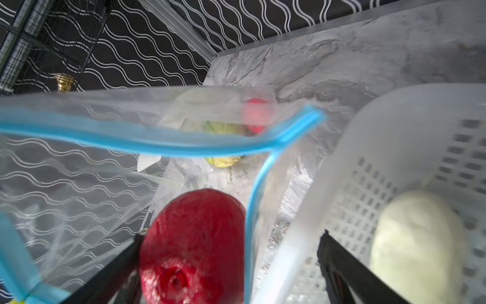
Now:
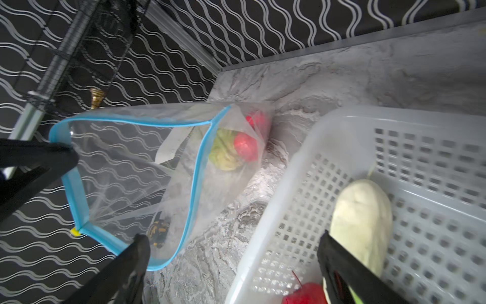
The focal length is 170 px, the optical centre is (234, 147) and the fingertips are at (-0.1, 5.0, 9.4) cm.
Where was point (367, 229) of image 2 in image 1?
[438, 269]
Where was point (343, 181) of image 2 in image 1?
[387, 192]
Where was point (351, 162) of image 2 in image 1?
[400, 167]
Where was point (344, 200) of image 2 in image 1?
[393, 221]
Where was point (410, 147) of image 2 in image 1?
out of view
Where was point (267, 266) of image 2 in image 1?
out of view
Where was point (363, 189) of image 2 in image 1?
[423, 207]
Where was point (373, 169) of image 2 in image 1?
[432, 176]
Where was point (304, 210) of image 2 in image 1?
[337, 234]
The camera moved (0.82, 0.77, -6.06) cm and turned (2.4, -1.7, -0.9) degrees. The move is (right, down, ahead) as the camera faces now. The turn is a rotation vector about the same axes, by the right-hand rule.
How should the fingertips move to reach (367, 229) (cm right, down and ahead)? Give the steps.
Same point in image 1: (438, 269)
Lens distortion: small
With the camera's turn undone = (438, 269) rotated by (-2.4, 1.7, 0.9) degrees = (456, 289)
Parallax in x = 456 − 367 = 89 px
Pixels from centre = 456 − 234 = 222 px
Depth = (focal length × move right − pixels from centre × move ahead) ÷ parallax = (170 × 0.82 − 222 × (-6.06)) ÷ 89 = (139.4 − (-1345.32)) ÷ 89 = 1484.72 ÷ 89 = 16.7 cm
Right of the camera ≈ 13.1 cm
Down from the camera ≈ 7.6 cm
Offset = (right, down, depth) − fingertips = (13.1, 7.6, 16.7) − (-0.1, 5.0, 9.4) = (13.2, 2.6, 7.3) cm
Between the fingers? no
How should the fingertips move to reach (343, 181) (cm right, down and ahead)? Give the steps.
Same point in image 1: (387, 192)
Lens distortion: small
With the camera's turn undone = (387, 192) rotated by (-2.4, 1.7, 0.9) degrees = (398, 204)
Parallax in x = 398 − 343 = 55 px
Pixels from centre = 398 − 234 = 164 px
Depth = (focal length × move right − pixels from centre × move ahead) ÷ parallax = (170 × 0.82 − 164 × (-6.06)) ÷ 55 = (139.4 − (-993.84)) ÷ 55 = 1133.24 ÷ 55 = 20.6 cm
Right of the camera ≈ 13.4 cm
Down from the camera ≈ 3.9 cm
Offset = (right, down, depth) − fingertips = (13.4, 3.9, 20.6) − (-0.1, 5.0, 9.4) = (13.5, -1.1, 11.2) cm
Between the fingers? no
